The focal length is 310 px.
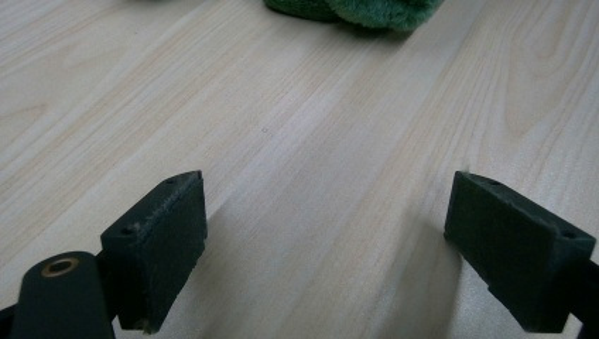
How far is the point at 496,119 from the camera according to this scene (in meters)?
0.126

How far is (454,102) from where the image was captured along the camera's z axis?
130 mm

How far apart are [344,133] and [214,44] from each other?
78 mm

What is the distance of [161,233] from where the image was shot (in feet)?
0.213

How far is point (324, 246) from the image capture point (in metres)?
0.101

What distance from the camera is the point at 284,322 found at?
0.091 meters

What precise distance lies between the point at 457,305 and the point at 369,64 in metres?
0.103

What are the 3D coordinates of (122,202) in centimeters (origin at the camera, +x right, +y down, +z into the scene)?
(-6.3, 1.2, 10.8)

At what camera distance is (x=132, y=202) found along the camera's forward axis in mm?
108

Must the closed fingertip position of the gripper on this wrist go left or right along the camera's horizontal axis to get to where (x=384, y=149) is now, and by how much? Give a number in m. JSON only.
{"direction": "right", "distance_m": 0.024}

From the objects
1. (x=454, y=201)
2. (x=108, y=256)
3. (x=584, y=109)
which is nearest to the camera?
(x=108, y=256)

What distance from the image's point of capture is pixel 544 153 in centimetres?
11.8

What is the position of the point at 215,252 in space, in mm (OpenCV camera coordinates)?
(-28, 27, 100)

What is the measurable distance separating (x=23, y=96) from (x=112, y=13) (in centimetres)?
6.0

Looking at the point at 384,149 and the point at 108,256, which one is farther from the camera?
the point at 384,149

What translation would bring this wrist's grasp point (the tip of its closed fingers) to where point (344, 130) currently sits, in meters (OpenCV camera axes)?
(0.008, -0.023, 0.009)

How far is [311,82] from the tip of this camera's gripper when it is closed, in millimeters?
51

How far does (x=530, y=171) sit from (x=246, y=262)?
109 millimetres

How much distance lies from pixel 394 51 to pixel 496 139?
0.195 ft

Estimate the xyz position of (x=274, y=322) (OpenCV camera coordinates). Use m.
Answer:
(-0.007, 0.045, 0.091)

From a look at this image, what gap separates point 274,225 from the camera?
105 mm

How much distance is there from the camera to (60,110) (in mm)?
127

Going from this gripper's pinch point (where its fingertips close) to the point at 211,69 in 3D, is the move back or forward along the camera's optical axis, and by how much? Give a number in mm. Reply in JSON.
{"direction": "forward", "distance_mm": 25}

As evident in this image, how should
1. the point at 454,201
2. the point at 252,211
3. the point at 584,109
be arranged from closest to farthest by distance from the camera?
the point at 454,201 < the point at 252,211 < the point at 584,109

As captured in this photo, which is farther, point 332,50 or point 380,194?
point 332,50

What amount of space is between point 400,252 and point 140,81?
0.128 meters
